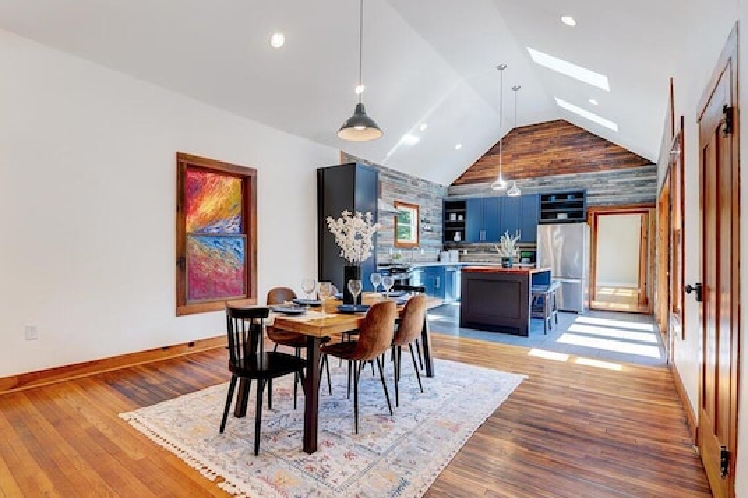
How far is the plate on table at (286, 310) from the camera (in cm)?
263.9
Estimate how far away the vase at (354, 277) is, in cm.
294.0
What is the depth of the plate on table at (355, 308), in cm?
270.7
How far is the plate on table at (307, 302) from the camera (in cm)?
299.0
